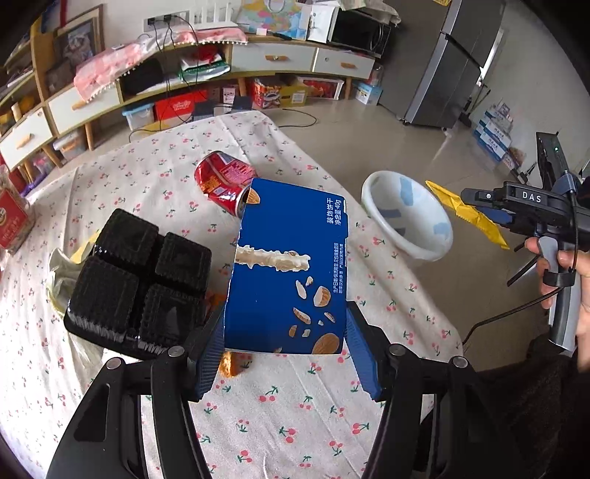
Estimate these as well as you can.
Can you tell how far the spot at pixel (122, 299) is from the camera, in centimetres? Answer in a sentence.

Its depth is about 11.7 centimetres.

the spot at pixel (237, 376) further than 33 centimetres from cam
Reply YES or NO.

NO.

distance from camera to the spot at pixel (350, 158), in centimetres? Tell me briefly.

Maybe 93.2 centimetres.

